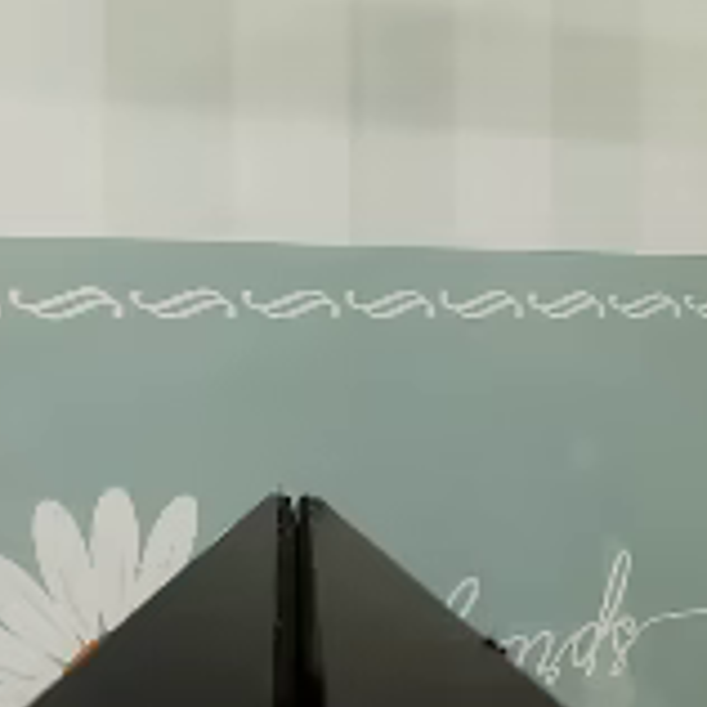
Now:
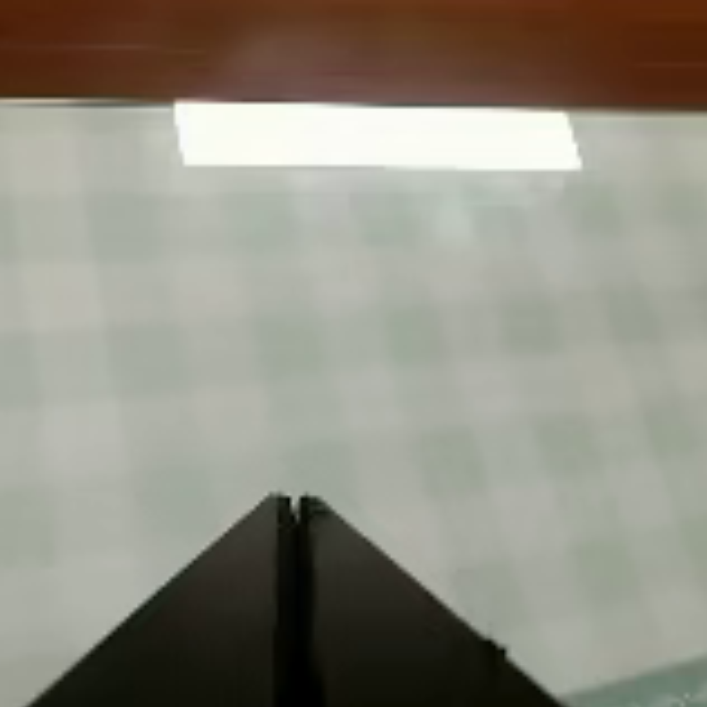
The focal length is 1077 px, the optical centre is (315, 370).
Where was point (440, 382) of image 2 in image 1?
out of view
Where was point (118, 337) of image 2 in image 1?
out of view
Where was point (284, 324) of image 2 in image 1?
out of view
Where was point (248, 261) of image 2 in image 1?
out of view
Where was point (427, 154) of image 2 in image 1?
out of view
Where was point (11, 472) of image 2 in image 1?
out of view
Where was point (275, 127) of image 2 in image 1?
out of view
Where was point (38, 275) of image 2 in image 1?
out of view
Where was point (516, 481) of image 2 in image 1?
out of view
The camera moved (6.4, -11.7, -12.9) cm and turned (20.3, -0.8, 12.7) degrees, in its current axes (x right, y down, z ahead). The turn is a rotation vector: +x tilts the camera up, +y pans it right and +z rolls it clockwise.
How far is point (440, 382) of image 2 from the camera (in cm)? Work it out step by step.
Same point in image 1: out of view, so can't triangulate
Depth by eye: about 58.8 cm
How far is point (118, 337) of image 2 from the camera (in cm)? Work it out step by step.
Same point in image 1: out of view, so can't triangulate
Depth by eye: about 53.1 cm
